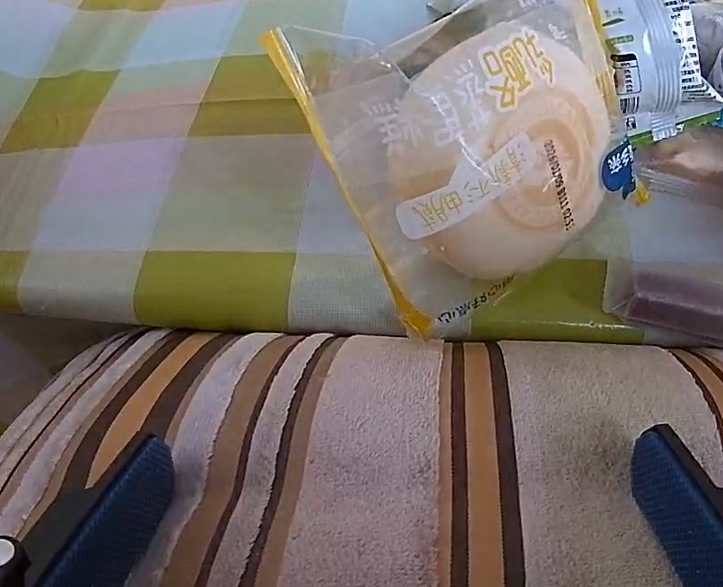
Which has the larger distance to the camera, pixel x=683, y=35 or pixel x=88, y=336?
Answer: Pixel x=88, y=336, by depth.
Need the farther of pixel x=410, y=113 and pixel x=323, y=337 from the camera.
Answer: I'd go with pixel x=323, y=337.
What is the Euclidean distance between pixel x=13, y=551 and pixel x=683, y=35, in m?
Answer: roughly 0.211 m
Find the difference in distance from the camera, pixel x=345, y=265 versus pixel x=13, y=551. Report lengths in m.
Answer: Pixel x=345, y=265 sits 0.112 m further back.
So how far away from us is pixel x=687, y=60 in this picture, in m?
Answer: Roughly 0.143 m.
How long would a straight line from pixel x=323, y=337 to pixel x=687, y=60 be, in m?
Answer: Estimated: 0.146 m.
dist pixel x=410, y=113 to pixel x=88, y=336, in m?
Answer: 0.153 m or so.
